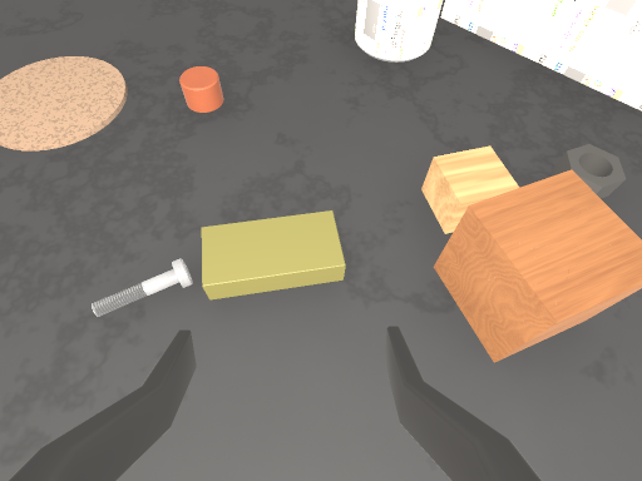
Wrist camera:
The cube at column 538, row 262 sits 0.16 metres from the camera.
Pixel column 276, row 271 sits 0.20 metres from the camera.
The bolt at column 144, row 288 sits 0.20 metres from the camera.
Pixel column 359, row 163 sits 0.26 metres from the camera.
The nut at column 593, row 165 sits 0.25 metres from the camera.
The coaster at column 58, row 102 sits 0.28 metres from the camera.
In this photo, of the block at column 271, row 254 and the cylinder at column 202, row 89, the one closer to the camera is the block.
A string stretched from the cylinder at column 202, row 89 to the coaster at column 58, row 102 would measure 0.11 metres.
